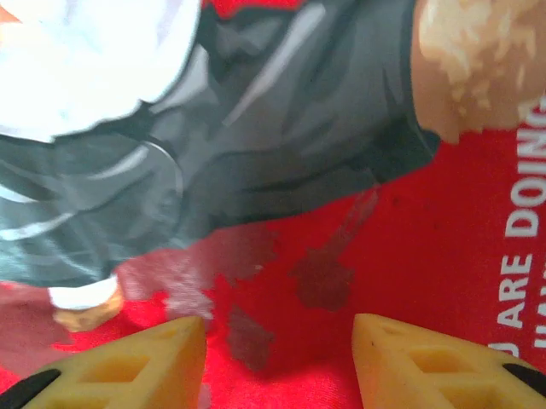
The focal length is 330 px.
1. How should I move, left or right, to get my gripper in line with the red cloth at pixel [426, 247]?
right
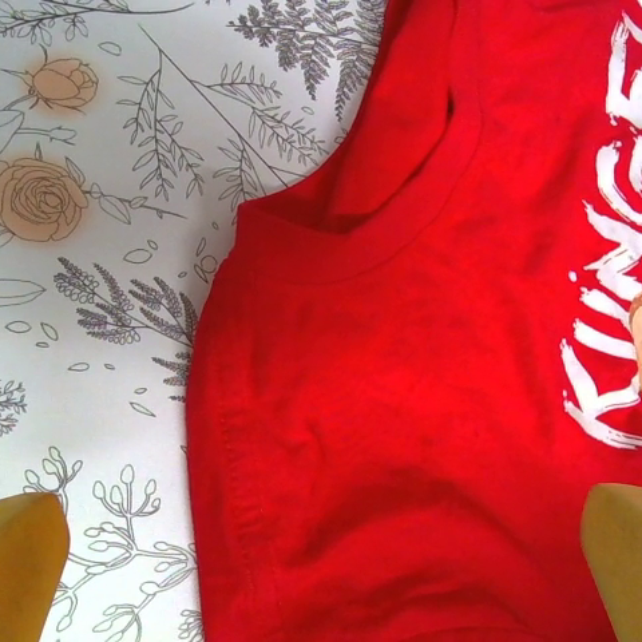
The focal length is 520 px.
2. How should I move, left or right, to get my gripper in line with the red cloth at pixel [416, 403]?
right
